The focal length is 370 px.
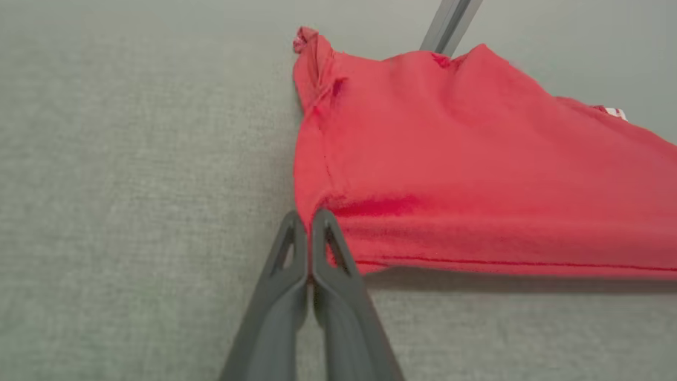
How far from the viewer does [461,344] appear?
0.419 feet

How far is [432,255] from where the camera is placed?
0.474 feet

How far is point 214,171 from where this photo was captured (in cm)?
15.5

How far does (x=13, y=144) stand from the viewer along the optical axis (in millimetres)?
136

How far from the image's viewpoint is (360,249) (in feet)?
0.44

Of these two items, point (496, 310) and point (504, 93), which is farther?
point (504, 93)

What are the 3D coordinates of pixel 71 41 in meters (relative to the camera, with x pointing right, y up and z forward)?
(-0.163, 0.092, 0.211)

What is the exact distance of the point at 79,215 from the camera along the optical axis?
0.398ft

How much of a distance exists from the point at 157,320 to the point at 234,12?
52.0cm

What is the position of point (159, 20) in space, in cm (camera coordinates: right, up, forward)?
(-13.5, 12.9, 26.7)

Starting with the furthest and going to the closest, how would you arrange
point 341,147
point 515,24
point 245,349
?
point 515,24 > point 341,147 > point 245,349

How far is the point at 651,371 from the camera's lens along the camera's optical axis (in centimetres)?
14.2

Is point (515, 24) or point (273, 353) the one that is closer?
point (273, 353)

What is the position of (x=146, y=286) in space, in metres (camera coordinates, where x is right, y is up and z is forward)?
(-0.060, -0.030, 0.110)

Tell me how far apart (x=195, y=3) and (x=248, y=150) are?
44.2 centimetres

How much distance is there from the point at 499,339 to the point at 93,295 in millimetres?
137

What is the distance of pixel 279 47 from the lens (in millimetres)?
278

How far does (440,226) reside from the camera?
14.9 centimetres

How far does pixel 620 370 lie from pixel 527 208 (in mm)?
74

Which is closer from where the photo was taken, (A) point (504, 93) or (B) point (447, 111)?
(B) point (447, 111)

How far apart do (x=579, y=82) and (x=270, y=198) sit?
0.74 metres

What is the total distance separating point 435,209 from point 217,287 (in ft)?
0.31

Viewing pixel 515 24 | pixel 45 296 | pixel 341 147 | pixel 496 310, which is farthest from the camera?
pixel 515 24
